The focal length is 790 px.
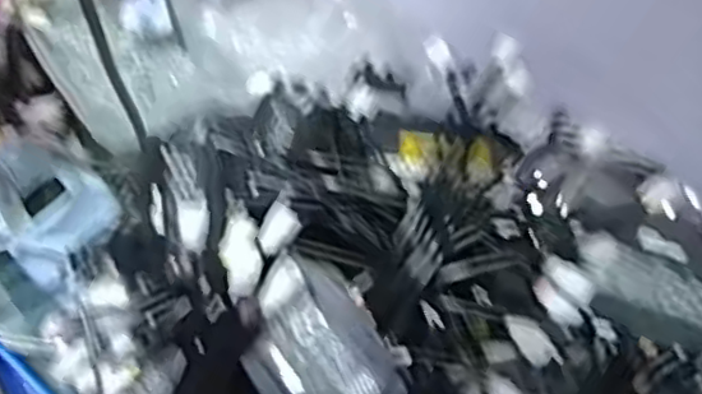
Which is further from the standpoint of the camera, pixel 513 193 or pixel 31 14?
pixel 31 14

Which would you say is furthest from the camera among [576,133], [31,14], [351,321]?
[31,14]

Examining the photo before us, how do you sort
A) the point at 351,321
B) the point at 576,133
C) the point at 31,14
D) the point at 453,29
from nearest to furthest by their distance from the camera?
the point at 351,321 → the point at 576,133 → the point at 31,14 → the point at 453,29

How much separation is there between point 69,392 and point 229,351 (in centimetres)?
15.7

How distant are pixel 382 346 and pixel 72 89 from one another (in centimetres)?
43.3

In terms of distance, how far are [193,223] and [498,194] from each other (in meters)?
0.218

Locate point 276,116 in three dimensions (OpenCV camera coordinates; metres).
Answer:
(-0.060, -0.063, 0.609)

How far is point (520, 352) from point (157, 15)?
0.487 meters

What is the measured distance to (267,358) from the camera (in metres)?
0.560

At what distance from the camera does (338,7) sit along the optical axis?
721 millimetres

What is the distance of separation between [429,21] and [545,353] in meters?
0.393

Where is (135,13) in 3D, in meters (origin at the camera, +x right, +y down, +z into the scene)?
(-0.230, -0.196, 0.804)

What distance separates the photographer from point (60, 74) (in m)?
0.767

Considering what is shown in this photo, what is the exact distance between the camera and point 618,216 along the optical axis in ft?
2.015

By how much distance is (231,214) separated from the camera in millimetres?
557

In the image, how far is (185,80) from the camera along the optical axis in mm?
848

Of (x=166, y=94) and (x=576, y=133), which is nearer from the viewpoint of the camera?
(x=576, y=133)

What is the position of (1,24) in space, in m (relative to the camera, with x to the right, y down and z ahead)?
(-0.358, -0.176, 0.750)

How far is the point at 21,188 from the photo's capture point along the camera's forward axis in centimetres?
74.8

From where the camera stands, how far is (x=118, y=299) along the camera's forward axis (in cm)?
63.7

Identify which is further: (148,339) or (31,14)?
(31,14)

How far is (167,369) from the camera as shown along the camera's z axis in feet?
2.031

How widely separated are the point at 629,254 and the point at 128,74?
20.79 inches
